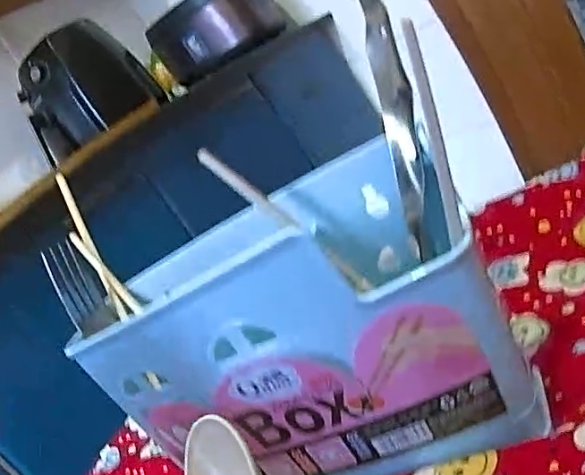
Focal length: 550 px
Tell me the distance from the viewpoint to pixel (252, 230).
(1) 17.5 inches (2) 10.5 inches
(2)

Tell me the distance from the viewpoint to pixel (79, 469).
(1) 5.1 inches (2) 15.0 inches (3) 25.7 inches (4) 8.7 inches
(3)

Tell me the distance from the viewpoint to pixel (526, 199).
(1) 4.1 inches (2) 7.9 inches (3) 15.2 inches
(3)

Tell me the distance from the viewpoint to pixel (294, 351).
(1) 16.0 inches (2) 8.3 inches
(2)

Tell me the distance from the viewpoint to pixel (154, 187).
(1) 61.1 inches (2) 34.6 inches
(2)

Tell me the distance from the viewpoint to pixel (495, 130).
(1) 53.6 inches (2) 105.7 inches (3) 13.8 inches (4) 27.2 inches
(1)

